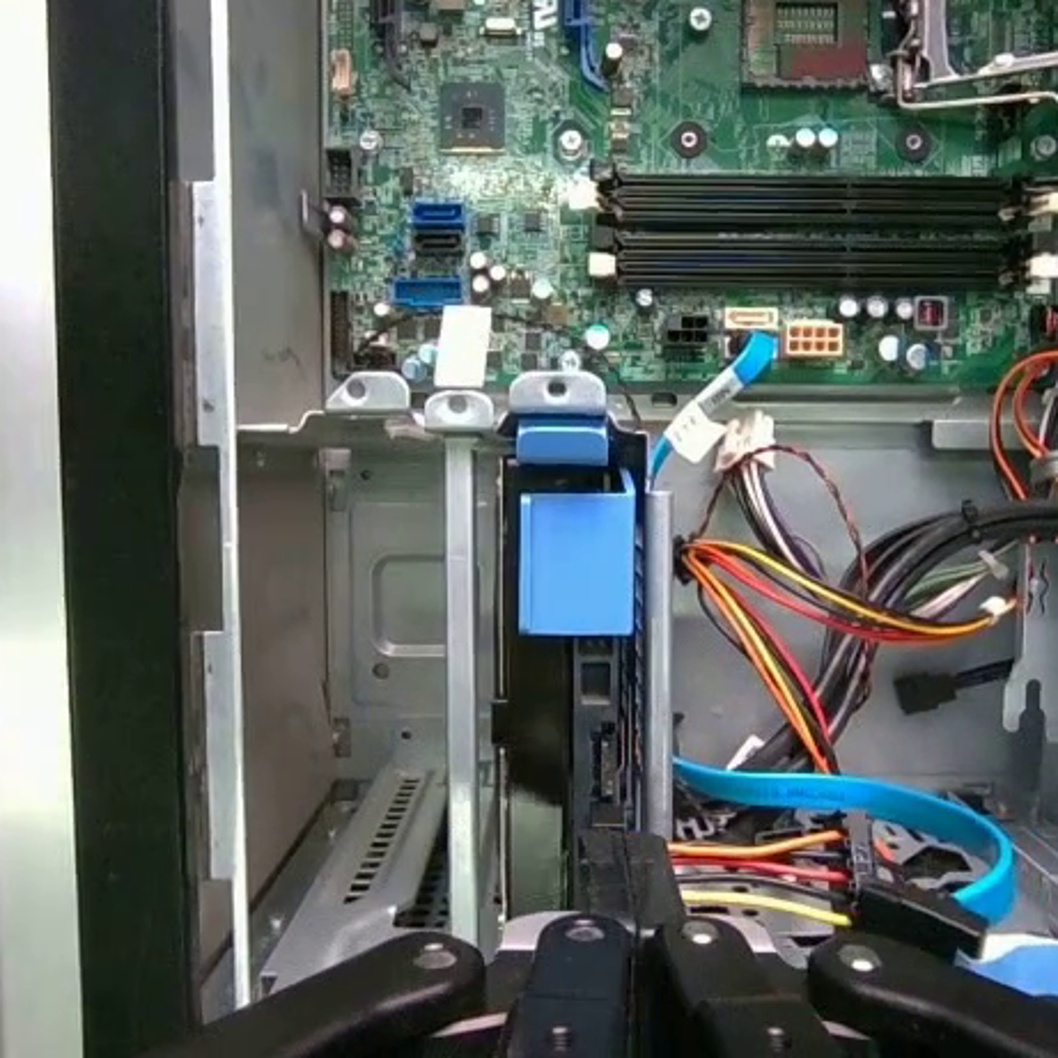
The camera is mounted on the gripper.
### width of the blue latch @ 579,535 less than 40 millimetres? Return a boolean.
true

### Seen from the camera, does the blue latch have to move closer or farther to get over to the motherboard @ 650,157?
farther

### Which is it in the photo: is the motherboard @ 650,157 up or down from the blue latch?
up

